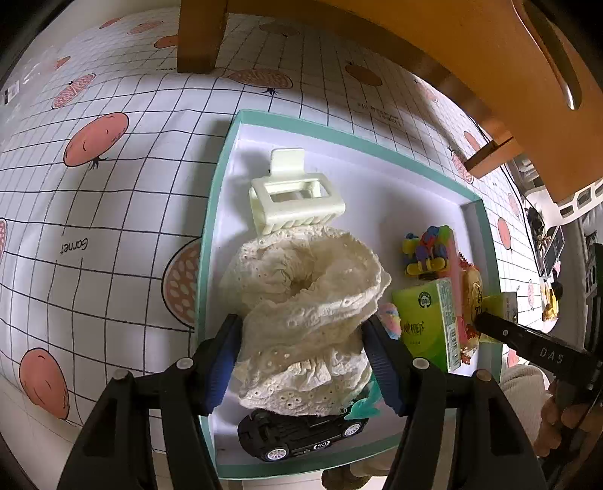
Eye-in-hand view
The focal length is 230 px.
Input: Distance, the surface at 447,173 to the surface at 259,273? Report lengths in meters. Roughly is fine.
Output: 0.29
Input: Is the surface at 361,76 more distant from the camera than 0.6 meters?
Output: no
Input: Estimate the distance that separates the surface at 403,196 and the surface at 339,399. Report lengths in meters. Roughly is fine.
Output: 0.18
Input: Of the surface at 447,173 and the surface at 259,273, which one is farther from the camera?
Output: surface at 447,173
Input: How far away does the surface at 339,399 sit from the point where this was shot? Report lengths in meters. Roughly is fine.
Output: 0.10
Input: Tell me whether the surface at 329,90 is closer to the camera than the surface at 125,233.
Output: no
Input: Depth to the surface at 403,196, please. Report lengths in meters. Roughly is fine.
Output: 0.20
